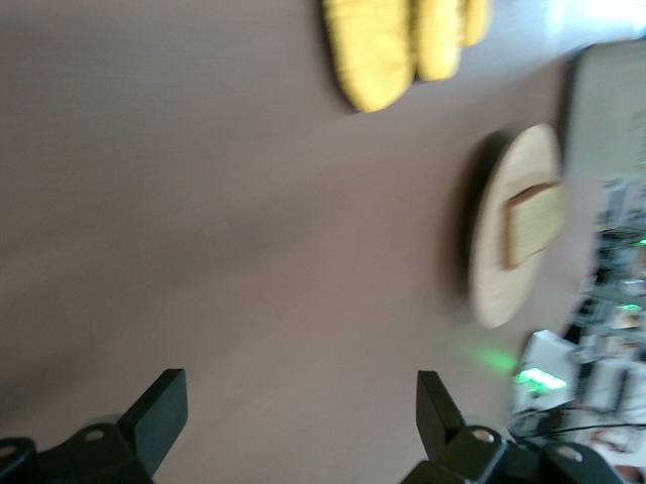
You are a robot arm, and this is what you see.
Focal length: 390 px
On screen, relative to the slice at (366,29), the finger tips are lower.
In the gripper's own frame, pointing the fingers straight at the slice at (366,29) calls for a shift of 1.6in right and 8.3in up.
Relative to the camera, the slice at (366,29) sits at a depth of 11.3in.
